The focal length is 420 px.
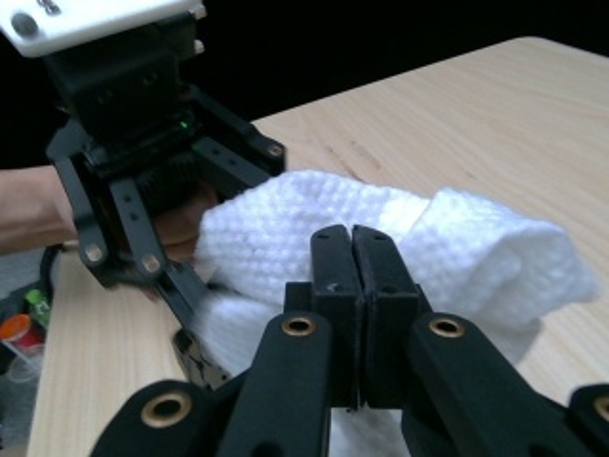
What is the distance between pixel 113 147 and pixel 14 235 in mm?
145

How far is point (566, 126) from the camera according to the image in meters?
0.371

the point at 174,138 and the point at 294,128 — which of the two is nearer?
the point at 174,138

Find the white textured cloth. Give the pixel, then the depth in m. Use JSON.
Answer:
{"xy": [472, 248], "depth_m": 0.085}

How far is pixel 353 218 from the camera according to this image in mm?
99

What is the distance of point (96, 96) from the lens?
0.483ft

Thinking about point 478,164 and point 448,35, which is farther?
point 448,35

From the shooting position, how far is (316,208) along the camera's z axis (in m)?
0.099

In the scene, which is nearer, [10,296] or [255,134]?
[255,134]

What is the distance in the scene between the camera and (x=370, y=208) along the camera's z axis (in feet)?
0.324

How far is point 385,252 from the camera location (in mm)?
86

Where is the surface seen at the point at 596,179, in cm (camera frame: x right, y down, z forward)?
(22.2, -3.7, 31.0)

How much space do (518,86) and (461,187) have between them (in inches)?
7.70

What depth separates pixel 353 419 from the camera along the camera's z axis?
8.7cm

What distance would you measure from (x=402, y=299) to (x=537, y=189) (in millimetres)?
294

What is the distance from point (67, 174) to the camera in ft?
0.549

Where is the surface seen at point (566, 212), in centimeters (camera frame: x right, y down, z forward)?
(18.6, -1.1, 29.1)

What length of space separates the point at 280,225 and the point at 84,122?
0.344ft
